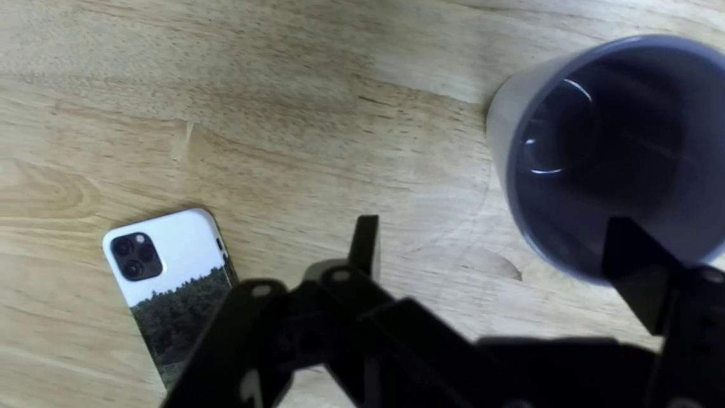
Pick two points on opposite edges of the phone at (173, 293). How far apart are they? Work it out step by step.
Actual span ~ 7.5 cm
Edges: (131, 312), (232, 268)
Span in the image = sqrt((232 - 131)**2 + (312 - 268)**2) = 110 px
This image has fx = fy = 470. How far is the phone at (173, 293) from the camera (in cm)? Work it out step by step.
Distance = focal length * actual span / span in the image = 470 * 7.5 / 110 = 32.0 cm
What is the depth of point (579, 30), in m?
0.260
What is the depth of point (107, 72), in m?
0.280
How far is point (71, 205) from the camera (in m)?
0.303
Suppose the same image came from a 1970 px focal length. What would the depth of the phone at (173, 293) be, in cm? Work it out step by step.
Distance = focal length * actual span / span in the image = 1970 * 7.5 / 110 = 134.3 cm
